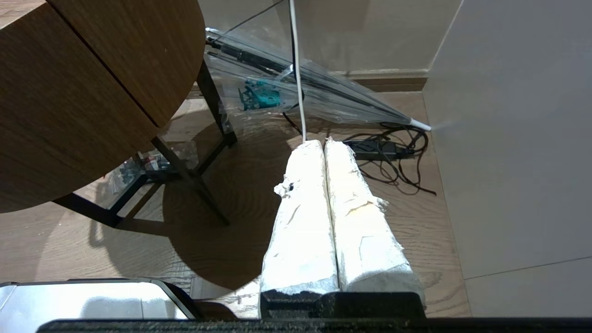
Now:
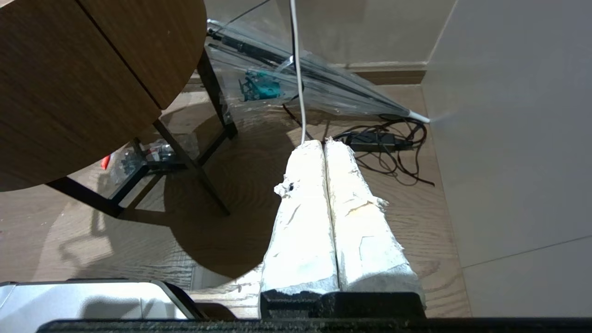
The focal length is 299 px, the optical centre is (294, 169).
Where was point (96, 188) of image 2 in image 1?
[94, 198]
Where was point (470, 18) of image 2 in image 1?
[472, 27]
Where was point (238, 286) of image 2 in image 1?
[238, 298]
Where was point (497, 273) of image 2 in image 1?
[501, 286]
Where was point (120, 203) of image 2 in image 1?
[118, 213]
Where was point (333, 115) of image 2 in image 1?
[334, 123]
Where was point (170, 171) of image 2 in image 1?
[169, 180]
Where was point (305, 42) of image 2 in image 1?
[305, 50]
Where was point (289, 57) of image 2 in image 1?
[289, 66]
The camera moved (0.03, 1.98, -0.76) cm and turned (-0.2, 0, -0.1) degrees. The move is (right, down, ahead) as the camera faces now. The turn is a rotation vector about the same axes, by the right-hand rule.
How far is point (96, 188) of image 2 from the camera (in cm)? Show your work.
Same point in image 1: (94, 198)
Lens distortion: small
Corrected for the turn = (94, 198) rotated by (0.2, 0, 0.1) degrees = (94, 197)
Parallax in y = 197 - 188 = 9 px, too small to triangulate
Depth by eye ≈ 77.7 cm
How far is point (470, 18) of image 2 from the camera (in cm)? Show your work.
Same point in image 1: (472, 27)
Lens distortion: small
Corrected for the turn = (472, 27) rotated by (0.2, 0, 0.1) degrees = (473, 26)
Parallax in y = 26 - 18 = 8 px, too small to triangulate
Depth by eye ≈ 57.8 cm
